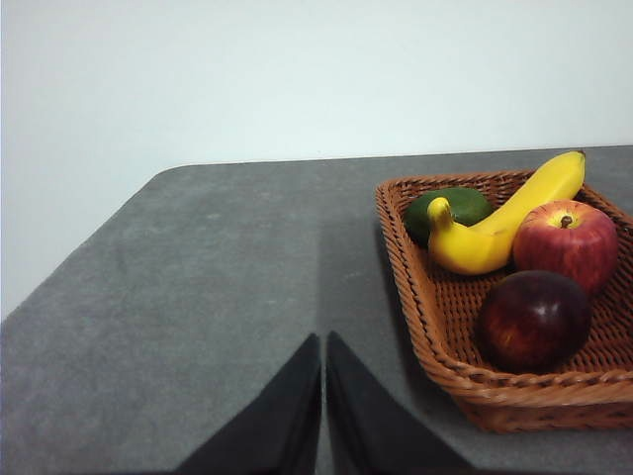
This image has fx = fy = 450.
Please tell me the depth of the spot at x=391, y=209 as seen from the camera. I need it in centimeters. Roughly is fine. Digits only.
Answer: 40
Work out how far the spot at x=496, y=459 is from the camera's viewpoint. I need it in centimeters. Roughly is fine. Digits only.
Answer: 25
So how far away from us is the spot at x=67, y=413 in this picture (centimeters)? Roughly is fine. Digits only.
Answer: 29
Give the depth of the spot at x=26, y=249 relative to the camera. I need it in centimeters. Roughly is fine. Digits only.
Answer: 79
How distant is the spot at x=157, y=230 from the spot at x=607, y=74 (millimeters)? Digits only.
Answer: 677
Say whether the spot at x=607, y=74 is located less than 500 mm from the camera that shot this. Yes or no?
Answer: no
